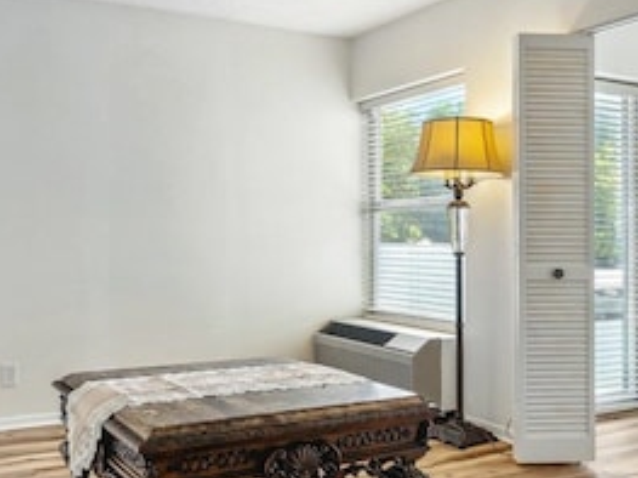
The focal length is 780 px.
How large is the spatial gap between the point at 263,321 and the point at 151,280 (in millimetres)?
806

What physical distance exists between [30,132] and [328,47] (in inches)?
82.2

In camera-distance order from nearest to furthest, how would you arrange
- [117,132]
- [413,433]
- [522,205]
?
1. [413,433]
2. [522,205]
3. [117,132]

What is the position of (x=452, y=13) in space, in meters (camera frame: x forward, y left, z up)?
(4.53, -0.75, 1.28)

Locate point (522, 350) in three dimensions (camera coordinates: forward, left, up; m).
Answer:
(3.75, -0.95, -0.53)

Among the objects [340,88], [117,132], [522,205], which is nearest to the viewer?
[522,205]

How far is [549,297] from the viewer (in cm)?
377

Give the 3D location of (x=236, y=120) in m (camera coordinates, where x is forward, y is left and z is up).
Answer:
(4.91, 0.53, 0.75)

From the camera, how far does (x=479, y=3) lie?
4348 mm

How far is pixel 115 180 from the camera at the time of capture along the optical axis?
4.48m

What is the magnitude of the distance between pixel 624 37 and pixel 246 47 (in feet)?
7.57

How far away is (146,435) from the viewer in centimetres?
220

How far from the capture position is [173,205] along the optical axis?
467cm

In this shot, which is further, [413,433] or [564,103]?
[564,103]

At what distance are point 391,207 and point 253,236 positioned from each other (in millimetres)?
947

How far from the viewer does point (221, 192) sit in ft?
15.9

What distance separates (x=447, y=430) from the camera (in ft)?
13.5

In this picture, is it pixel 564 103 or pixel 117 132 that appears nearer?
pixel 564 103

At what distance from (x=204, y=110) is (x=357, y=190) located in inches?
48.5

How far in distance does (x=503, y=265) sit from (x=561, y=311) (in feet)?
1.54

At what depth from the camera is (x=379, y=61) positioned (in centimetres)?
510

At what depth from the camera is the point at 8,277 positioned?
4.17 m

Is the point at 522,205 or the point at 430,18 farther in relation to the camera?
the point at 430,18
